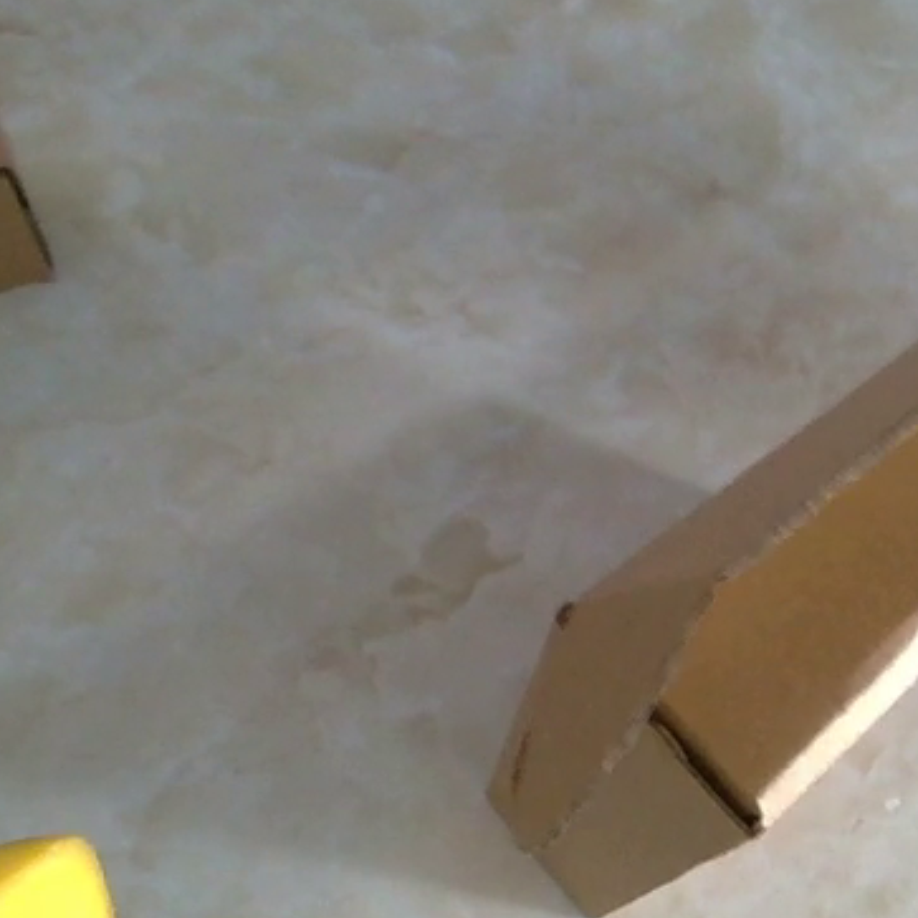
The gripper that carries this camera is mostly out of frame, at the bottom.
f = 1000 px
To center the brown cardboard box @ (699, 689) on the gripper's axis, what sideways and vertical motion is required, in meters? 0.017 m right, then 0.027 m down.
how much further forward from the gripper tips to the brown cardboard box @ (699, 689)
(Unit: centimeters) 7.3 cm.
